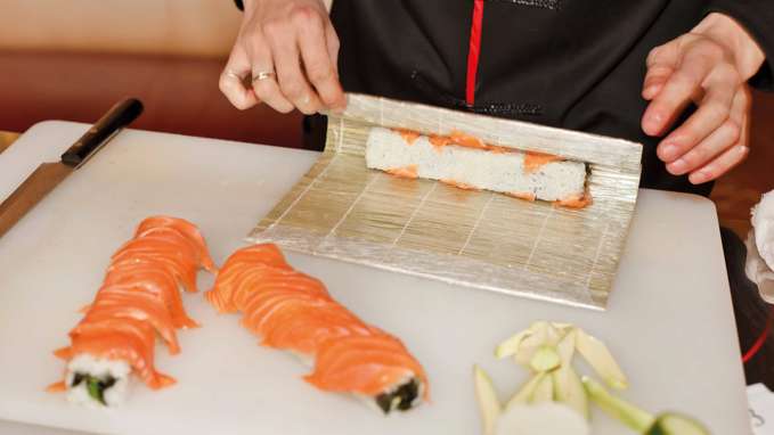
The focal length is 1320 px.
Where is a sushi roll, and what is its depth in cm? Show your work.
Position in the image: (317, 330)
Edges: (223, 264), (420, 401)
Size in the image = sqrt((420 - 223)^2 + (401 - 264)^2) = 240 px
True size ≈ 15.9 cm
Distance from the camera = focal length * true size / size in the image = 1320 * 15.9 / 240 = 87.5 cm
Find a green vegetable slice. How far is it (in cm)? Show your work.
Position in the image: (601, 360)
Edges: (576, 329), (625, 387)
Size in the image = sqrt((625 - 576)^2 + (387 - 329)^2) = 76 px
True size ≈ 5.1 cm
Distance from the camera = focal length * true size / size in the image = 1320 * 5.1 / 76 = 88.6 cm
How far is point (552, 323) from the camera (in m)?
0.920
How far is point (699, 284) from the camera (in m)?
0.977
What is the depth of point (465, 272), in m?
0.970
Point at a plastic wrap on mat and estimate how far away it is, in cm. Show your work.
Position in the image: (462, 214)
Edges: (287, 194), (626, 228)
Size in the image = sqrt((626 - 287)^2 + (228 - 194)^2) = 341 px
True size ≈ 26.5 cm
Distance from the camera = focal length * true size / size in the image = 1320 * 26.5 / 341 = 102.6 cm
